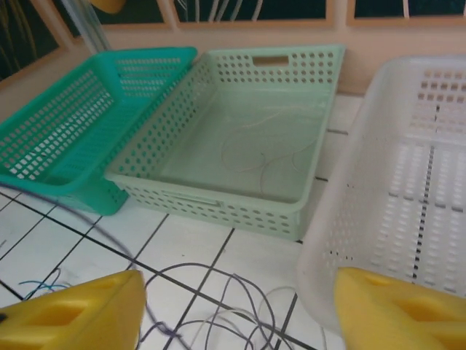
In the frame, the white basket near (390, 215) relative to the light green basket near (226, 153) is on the right.
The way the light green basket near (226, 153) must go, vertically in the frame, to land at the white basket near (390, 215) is down.
